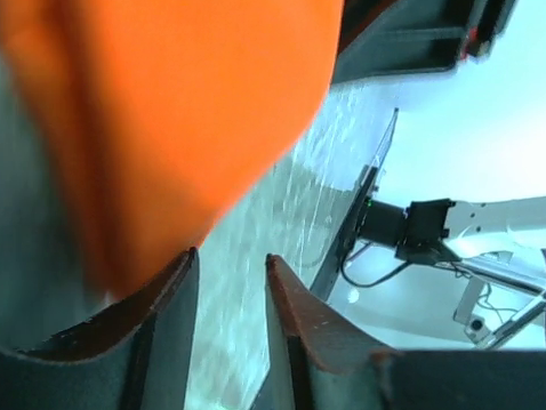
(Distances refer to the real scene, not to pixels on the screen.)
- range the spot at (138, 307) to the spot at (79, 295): 4.2 cm
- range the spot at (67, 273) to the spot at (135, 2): 7.1 cm
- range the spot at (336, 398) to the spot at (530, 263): 92.9 cm
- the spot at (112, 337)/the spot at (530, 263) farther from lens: The spot at (530, 263)
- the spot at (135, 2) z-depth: 9.6 cm
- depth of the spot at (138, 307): 9.3 cm
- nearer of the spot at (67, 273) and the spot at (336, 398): The spot at (336, 398)
